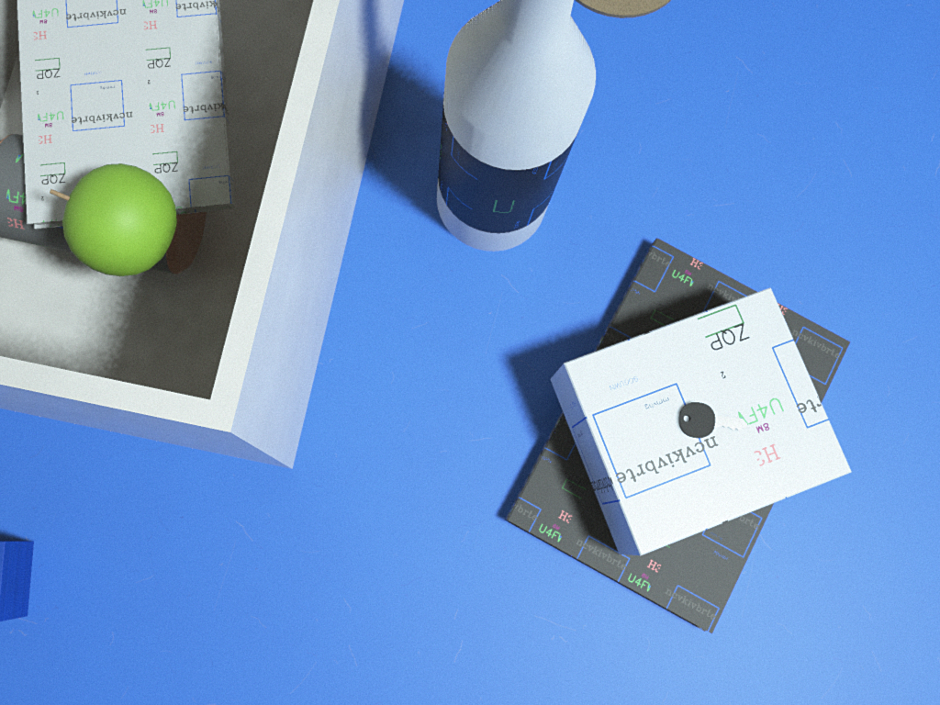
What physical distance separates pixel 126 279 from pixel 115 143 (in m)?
0.100

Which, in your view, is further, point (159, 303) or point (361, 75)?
point (159, 303)

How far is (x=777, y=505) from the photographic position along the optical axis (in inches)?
25.49

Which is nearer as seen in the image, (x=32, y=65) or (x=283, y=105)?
(x=32, y=65)

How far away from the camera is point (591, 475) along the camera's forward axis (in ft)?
2.024

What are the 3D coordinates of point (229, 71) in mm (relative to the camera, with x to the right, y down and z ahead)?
(-166, -195, 679)

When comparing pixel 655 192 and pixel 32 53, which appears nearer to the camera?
pixel 32 53

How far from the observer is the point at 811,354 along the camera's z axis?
2.136 ft

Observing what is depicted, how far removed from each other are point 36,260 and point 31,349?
60 millimetres

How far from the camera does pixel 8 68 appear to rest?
0.665 m

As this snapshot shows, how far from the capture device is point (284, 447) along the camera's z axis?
579mm

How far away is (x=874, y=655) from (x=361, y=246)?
430 millimetres

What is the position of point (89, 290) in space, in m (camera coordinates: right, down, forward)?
(-0.250, -0.041, 0.645)

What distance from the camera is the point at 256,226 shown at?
43.6 cm

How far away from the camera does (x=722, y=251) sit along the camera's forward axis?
67.8 centimetres

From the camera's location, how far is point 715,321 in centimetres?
58.9

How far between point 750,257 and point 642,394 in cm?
16.4
